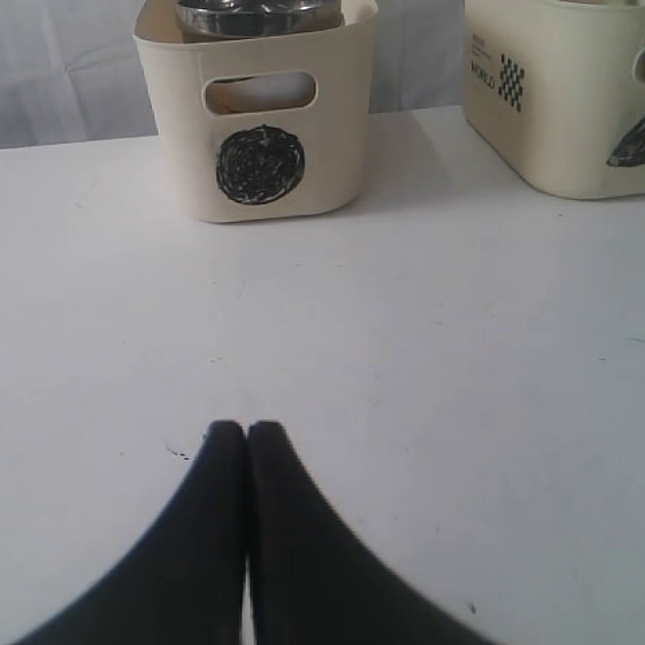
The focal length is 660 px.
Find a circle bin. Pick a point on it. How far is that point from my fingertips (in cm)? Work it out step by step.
Where the fingertips would meet: pixel (246, 469), depth ≈ 12.0 cm
Circle bin: pixel (261, 121), depth ≈ 47.0 cm
Forward = object depth − fingertip depth = 47.0 − 12.0 = 35.0 cm
Right of the fingertips ≈ 1.6 cm
Down from the fingertips ≈ -15.3 cm
Distance = √(forward² + right² + down²) = √(35.0² + 1.6² + (-15.3)²) = 38.2 cm
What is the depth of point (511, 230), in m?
0.486
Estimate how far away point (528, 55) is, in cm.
48.8
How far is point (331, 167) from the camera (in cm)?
49.9
